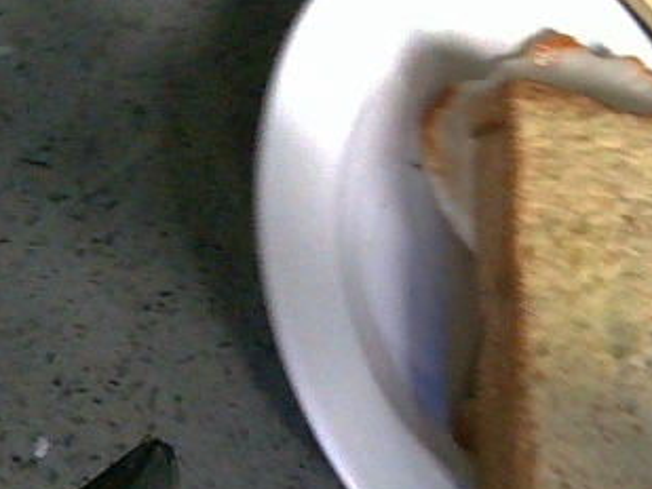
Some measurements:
Query: Tell me the distance between the spot at column 454, row 199 and the spot at column 537, row 401.
a: 3.1 centimetres
b: 6.5 centimetres
Result: b
Query: Work out how far the spot at column 627, row 167 is from the camera's viewpoint.
a: 22.0 centimetres
b: 47.9 centimetres
c: 104.3 centimetres
Result: a
Query: What distance is there between the spot at column 176, row 251 and the spot at column 125, row 296 in cm?
Result: 1.6 centimetres
Query: Work out how far the spot at column 454, row 199 is from the camera's viewpoint.
a: 34.5 centimetres
b: 23.2 centimetres
c: 15.7 centimetres
Result: b
Query: Please estimate how far the spot at column 5, row 129 lies from the spot at column 627, row 167.
a: 8.1 centimetres
b: 51.7 centimetres
c: 15.0 centimetres
d: 27.9 centimetres
Result: c
